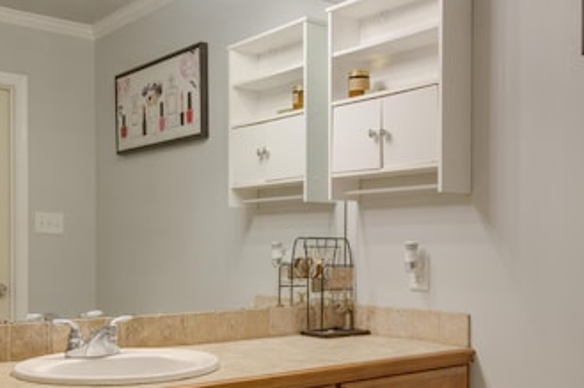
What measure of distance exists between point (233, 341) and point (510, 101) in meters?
1.10

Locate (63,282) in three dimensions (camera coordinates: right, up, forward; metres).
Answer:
(-0.63, -0.24, 2.02)

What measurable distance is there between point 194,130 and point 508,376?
1203 millimetres

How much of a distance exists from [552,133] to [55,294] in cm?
142

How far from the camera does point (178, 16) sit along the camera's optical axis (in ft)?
7.61

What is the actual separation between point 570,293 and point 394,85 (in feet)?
2.87

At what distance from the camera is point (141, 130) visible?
7.32 feet

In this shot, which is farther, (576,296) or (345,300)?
(345,300)

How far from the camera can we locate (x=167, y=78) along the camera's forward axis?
7.56 feet

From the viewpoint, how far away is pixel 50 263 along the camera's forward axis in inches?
79.0

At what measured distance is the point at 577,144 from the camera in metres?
2.02

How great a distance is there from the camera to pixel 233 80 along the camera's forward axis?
2449 millimetres

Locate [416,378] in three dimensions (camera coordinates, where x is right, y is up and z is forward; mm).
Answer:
(343, -511, 2048)

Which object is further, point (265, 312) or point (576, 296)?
point (265, 312)

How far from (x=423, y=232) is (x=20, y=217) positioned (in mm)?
1217

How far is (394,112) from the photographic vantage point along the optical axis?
2292 mm

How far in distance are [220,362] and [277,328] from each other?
1.85 feet

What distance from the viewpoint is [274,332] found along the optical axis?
96.9 inches

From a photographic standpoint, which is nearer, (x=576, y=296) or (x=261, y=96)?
(x=576, y=296)

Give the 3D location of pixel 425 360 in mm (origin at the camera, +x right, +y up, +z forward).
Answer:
(371, -466, 2068)

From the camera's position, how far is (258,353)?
2.09 m
